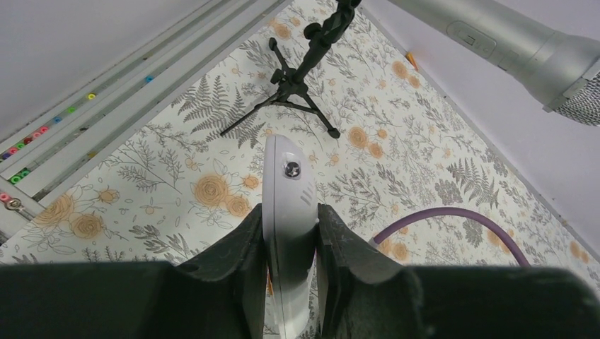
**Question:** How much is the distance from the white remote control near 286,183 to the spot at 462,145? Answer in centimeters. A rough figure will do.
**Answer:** 64 centimeters

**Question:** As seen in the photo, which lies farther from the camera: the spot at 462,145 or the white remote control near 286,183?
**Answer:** the spot at 462,145

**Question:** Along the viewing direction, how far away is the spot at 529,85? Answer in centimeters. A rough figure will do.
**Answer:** 21 centimeters

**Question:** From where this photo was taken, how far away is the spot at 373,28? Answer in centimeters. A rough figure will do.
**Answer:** 62 centimeters

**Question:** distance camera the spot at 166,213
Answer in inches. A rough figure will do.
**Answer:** 15 inches

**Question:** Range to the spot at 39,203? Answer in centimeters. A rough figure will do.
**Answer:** 33 centimeters

